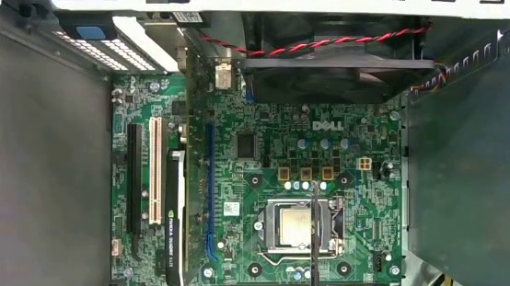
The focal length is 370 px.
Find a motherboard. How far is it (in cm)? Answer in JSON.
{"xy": [227, 180], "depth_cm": 30.8}
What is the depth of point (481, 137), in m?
0.203
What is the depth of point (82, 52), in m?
0.250
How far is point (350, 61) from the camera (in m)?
0.167
